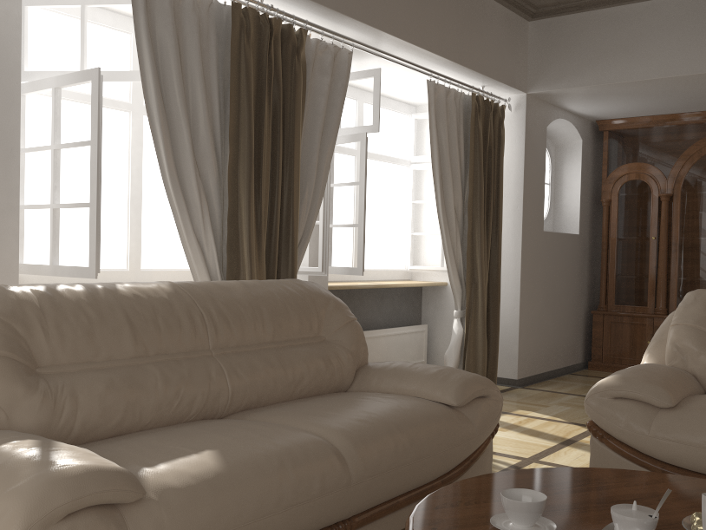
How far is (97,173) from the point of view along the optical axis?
333 cm

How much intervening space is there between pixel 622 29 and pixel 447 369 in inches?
143

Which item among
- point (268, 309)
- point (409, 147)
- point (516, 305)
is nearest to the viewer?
point (268, 309)

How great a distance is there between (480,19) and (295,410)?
3.72m

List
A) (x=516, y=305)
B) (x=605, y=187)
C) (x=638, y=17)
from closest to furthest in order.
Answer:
1. (x=638, y=17)
2. (x=516, y=305)
3. (x=605, y=187)

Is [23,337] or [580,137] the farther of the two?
[580,137]

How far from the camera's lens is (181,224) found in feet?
11.6

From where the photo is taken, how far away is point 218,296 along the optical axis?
111 inches

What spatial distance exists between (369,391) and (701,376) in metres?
1.48

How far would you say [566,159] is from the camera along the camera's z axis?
23.3 feet

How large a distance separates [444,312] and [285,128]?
2.93 metres

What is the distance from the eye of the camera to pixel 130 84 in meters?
4.29

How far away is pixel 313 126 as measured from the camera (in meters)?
4.26

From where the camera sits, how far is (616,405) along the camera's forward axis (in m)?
3.07

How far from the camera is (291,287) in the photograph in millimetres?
3198

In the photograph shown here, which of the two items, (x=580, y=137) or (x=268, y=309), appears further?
(x=580, y=137)

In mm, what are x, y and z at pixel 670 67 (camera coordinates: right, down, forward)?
(2202, -1373, 5387)

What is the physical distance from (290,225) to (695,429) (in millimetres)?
2112

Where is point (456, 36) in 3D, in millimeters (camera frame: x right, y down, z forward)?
(687, -1512, 5133)

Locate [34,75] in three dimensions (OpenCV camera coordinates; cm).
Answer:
(-154, -92, 372)

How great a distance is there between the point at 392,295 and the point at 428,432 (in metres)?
3.58

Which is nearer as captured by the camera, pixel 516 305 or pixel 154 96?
pixel 154 96

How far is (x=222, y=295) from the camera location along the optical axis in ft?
9.32
